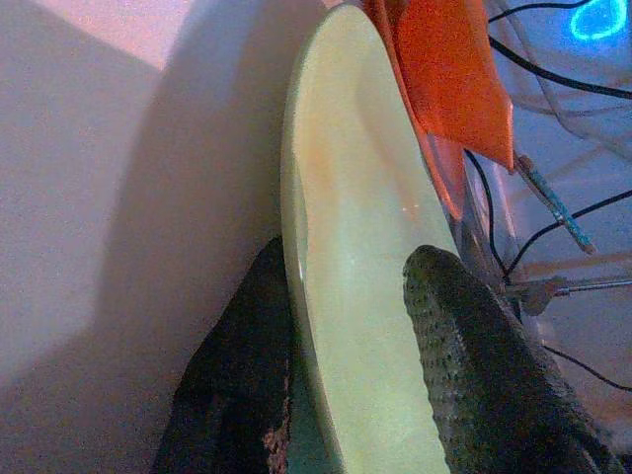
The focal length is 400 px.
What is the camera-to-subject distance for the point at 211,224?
0.300ft

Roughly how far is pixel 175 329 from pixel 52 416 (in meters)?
0.024

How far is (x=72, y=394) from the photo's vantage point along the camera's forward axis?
0.064 meters

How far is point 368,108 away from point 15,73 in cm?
14.3

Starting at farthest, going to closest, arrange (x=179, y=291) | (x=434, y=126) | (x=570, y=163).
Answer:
(x=570, y=163) > (x=434, y=126) > (x=179, y=291)

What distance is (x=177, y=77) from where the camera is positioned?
0.092 metres

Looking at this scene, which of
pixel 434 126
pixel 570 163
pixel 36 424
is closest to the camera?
pixel 36 424

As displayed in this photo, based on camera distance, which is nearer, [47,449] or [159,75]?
[47,449]

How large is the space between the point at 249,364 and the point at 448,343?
0.036 metres

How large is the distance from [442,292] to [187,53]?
0.080 metres

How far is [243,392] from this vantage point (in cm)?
6.0

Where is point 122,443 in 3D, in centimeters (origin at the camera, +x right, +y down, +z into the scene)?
(-3.4, 3.6, 6.9)

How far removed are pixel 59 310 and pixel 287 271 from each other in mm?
39

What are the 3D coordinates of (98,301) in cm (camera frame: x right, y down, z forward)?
(-3.9, 1.1, 7.0)

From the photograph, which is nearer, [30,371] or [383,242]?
[30,371]

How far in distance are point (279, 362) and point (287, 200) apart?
0.032 m

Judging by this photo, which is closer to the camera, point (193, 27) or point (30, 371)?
point (30, 371)

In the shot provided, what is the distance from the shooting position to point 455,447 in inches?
2.77

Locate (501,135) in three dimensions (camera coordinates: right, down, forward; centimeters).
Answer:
(11.3, -6.3, 24.8)

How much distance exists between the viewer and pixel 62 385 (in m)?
0.063

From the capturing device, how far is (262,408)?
0.060m

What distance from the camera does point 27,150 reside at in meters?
0.065

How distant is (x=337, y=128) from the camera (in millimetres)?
147
